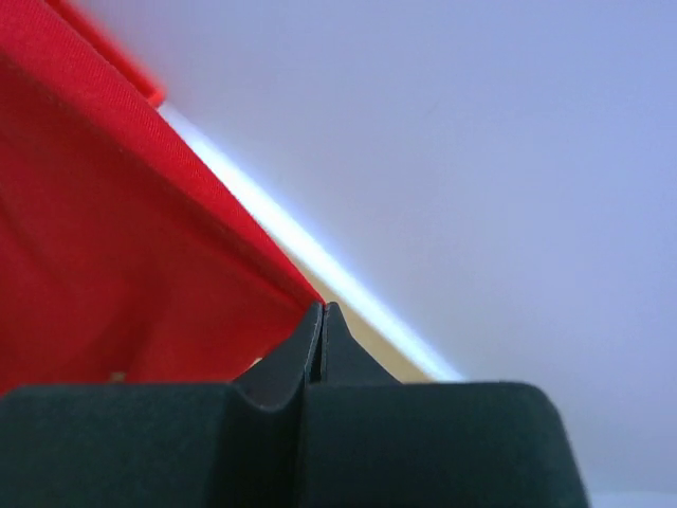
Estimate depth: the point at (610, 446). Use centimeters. 54.9 cm
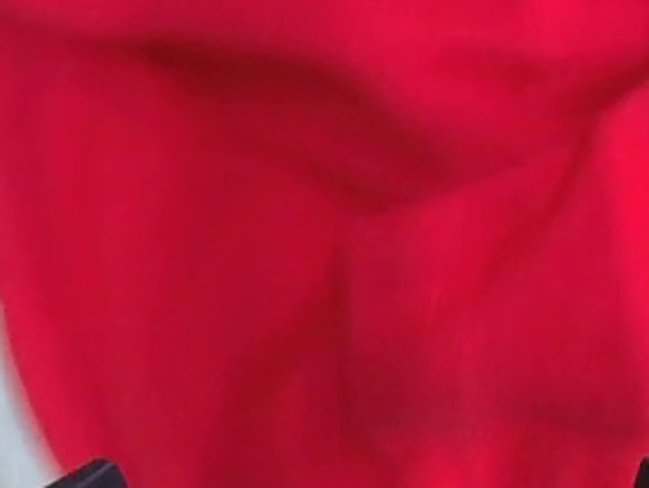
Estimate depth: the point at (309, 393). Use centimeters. 19.5 cm
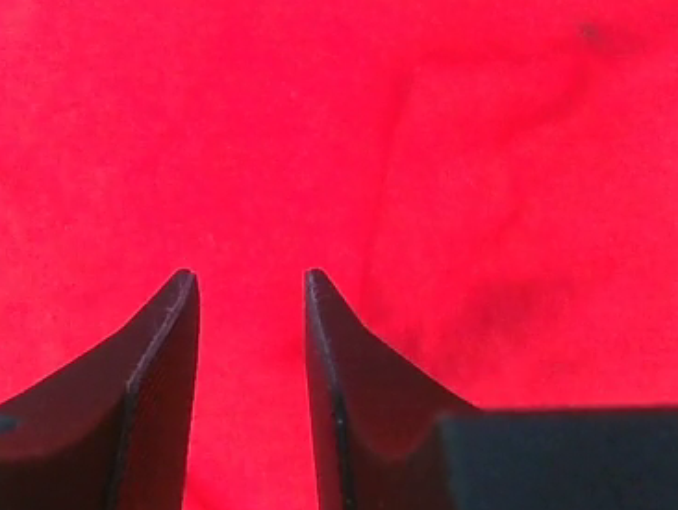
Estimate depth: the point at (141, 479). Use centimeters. 8.8 cm
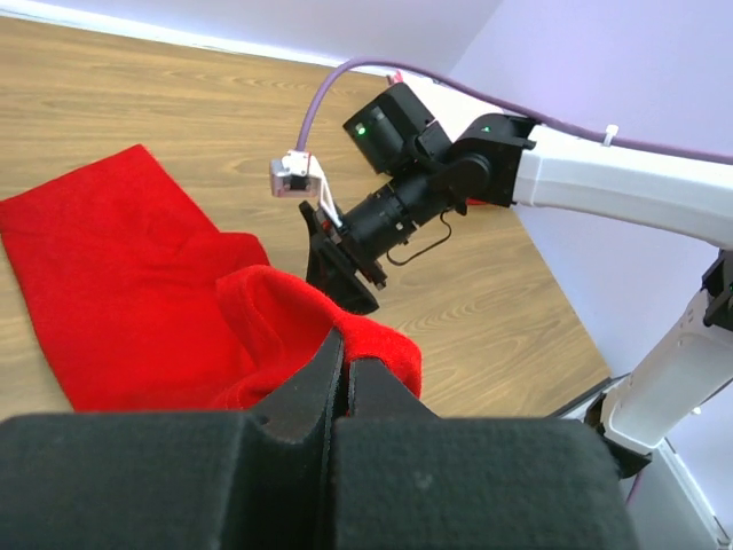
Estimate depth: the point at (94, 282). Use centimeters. 43.8 cm
